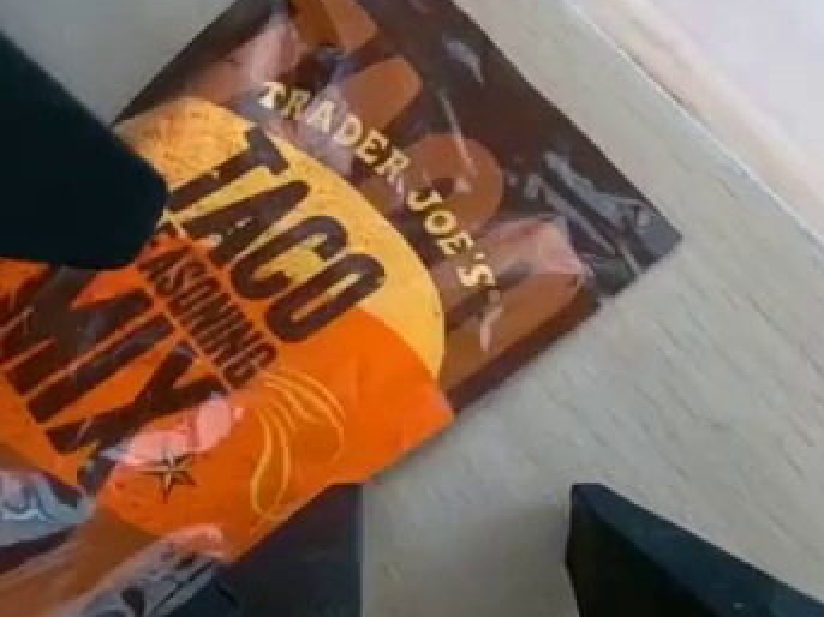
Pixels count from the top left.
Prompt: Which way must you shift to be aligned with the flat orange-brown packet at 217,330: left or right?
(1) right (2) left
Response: 2

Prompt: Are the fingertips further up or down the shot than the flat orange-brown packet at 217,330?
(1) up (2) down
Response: 2

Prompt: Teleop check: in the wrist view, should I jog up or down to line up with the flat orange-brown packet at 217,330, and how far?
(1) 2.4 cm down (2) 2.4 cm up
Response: 2

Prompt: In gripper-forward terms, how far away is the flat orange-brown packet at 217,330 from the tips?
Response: 1.0 cm

